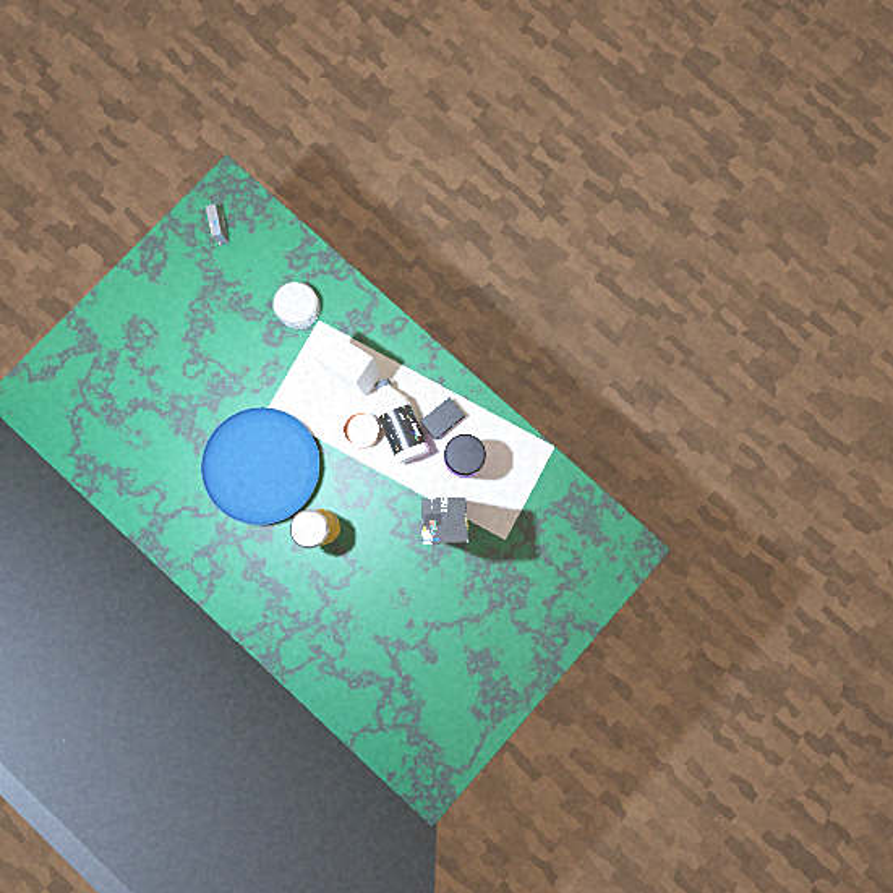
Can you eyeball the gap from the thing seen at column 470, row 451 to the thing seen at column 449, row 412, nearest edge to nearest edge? 1 in.
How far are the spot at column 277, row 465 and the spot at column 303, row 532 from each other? 7 in.
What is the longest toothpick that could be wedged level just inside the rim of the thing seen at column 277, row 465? 9 in.
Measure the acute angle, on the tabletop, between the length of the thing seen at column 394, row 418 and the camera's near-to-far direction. 22 degrees.
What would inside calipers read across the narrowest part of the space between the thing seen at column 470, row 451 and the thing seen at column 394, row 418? 1 in.
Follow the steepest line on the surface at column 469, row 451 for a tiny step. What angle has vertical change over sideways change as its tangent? 0 degrees.
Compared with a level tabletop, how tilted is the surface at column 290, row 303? 0 degrees.
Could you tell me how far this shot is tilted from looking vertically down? 6 degrees.
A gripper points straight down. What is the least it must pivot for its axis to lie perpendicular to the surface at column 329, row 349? 0 degrees.
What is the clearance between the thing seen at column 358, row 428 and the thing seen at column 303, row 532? 5 in.
